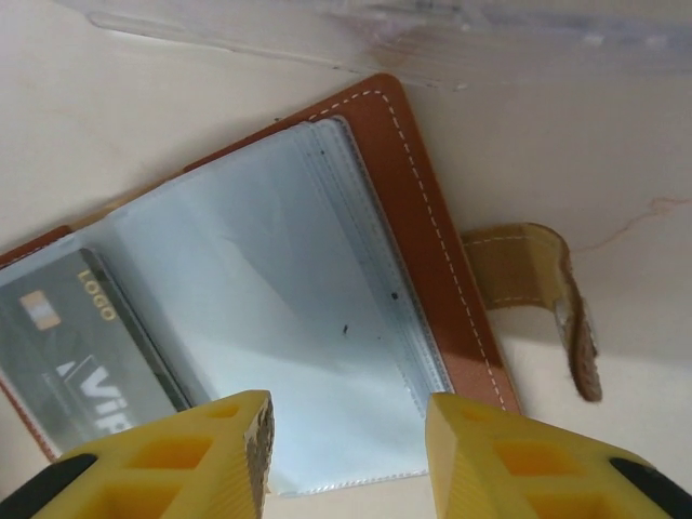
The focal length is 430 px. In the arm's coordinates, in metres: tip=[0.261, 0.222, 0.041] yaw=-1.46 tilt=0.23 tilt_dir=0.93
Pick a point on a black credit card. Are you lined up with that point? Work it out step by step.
Black credit card: pixel (80, 362)
Spot straight below the gripper: (364, 357)
Gap right in the image ≈ -0.088 m
Gap up in the image ≈ -0.010 m
Image right, in the arm's axes = (cos(yaw), sin(yaw)) = (cos(-1.46), sin(-1.46)) = (0.111, -0.994)
Image up, in the arm's axes = (-sin(yaw), cos(yaw)) = (0.994, 0.111)
Move = gap right × image right + gap up × image up = -0.088 × (0.111, -0.994) + (-0.010) × (0.994, 0.111) = (-0.020, 0.086) m
New position = tip + move = (0.261, 0.222) + (-0.020, 0.086) = (0.241, 0.308) m
Distance to move = √((-0.020)² + 0.086²) = 0.088 m
Lined up (within 0.02 m)? 0.088 ≥ 0.02, so no
